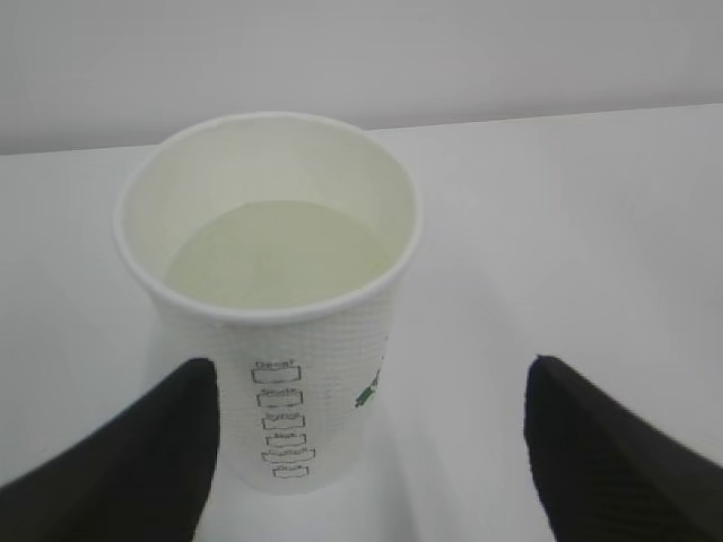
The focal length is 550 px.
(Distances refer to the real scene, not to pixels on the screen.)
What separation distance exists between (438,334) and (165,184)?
0.147 meters

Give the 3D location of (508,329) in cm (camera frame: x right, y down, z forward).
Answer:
(6.9, 3.6, 25.9)

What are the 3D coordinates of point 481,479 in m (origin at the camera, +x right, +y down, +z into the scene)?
(0.044, 0.083, 0.204)

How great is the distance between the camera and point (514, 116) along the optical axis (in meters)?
0.442

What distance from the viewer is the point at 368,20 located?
0.368m

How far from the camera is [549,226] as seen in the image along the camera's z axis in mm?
318

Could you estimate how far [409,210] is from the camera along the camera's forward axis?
14.8 cm

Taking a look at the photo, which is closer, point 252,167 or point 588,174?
point 252,167

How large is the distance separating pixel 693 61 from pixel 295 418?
441mm

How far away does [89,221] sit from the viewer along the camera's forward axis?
1.030ft

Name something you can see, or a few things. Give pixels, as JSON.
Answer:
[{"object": "cup", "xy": [271, 304]}]

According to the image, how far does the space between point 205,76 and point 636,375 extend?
309 millimetres

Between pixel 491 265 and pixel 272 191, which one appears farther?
pixel 491 265

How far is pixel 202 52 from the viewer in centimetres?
36.2

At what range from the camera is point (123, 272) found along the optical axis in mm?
284

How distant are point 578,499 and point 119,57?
36.4 cm

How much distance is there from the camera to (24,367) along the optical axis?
23.8 centimetres

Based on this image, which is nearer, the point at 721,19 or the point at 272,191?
the point at 272,191
